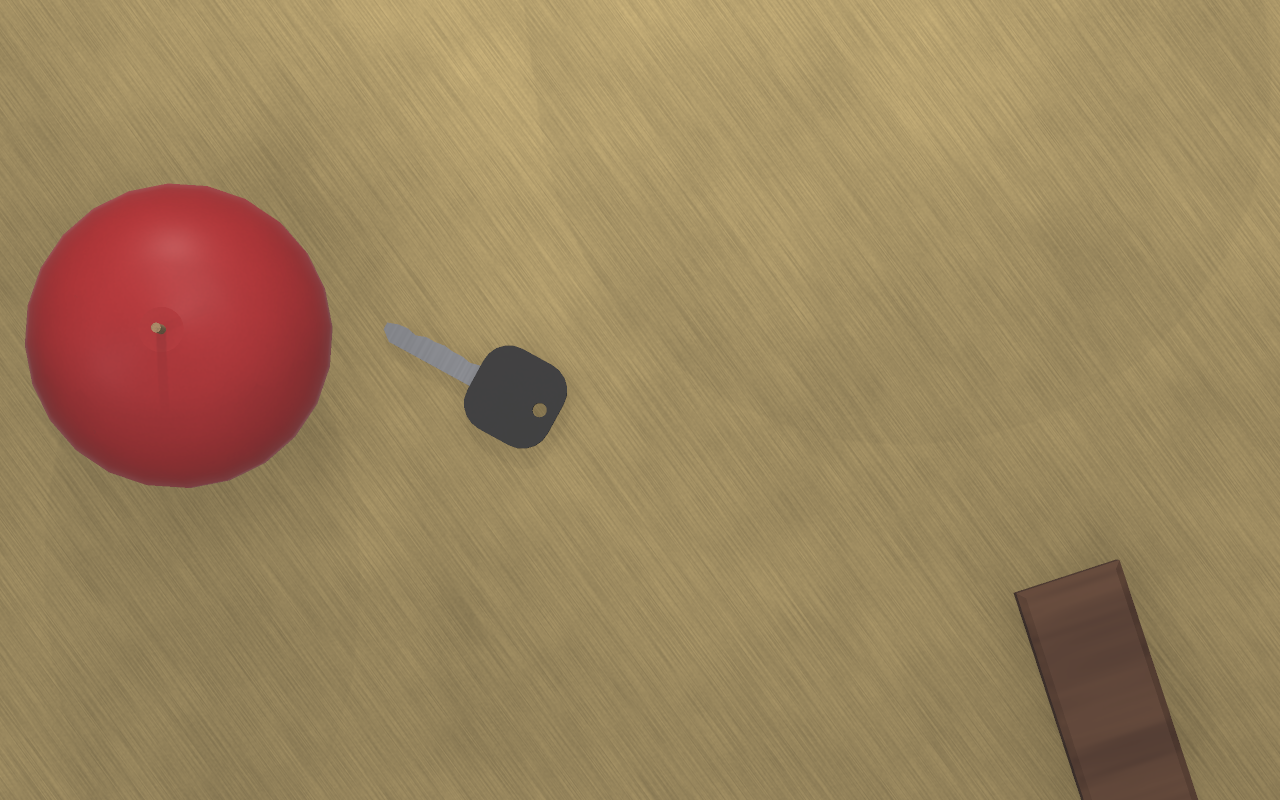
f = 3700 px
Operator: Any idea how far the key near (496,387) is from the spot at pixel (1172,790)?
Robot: approx 8.5 inches
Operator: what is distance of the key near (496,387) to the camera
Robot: About 40.5 inches.
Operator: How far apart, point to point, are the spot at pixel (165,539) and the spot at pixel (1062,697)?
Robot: The distance is about 9.9 inches.
